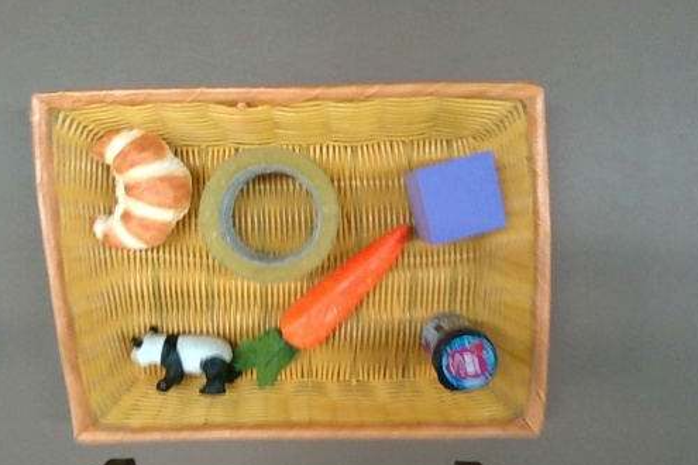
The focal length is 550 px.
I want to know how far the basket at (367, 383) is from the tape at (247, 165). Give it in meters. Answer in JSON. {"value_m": 0.224}
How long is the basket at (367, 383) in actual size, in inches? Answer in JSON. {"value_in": 15.7}
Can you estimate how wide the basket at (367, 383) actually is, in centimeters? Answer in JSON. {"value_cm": 28.1}
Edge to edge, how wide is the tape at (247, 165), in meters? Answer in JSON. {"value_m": 0.112}
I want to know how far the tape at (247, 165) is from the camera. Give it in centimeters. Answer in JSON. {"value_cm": 43.3}
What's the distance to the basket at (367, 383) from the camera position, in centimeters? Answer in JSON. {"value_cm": 50.7}
